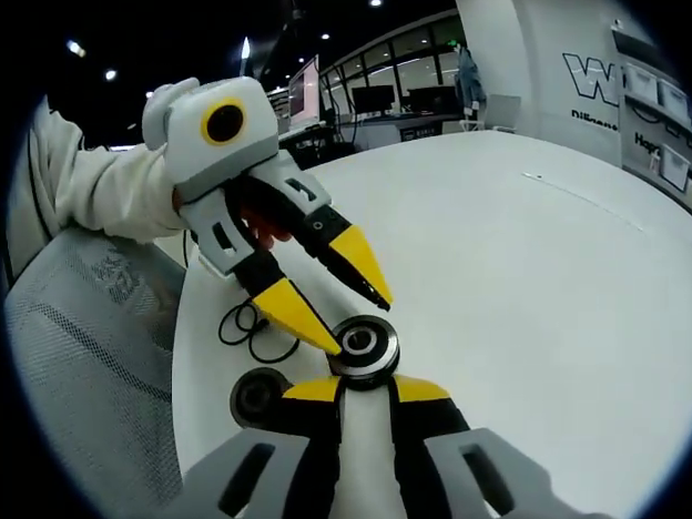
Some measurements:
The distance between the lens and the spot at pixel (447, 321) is 13.9 centimeters.
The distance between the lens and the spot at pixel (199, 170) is 10.8 centimeters.
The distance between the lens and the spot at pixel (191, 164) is 10.3 centimeters.
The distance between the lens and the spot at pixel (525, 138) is 63.7 centimeters.
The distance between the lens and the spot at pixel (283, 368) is 14.0 centimeters.
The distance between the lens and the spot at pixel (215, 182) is 12.7 centimeters.
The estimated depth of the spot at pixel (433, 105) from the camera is 199.9 centimeters.
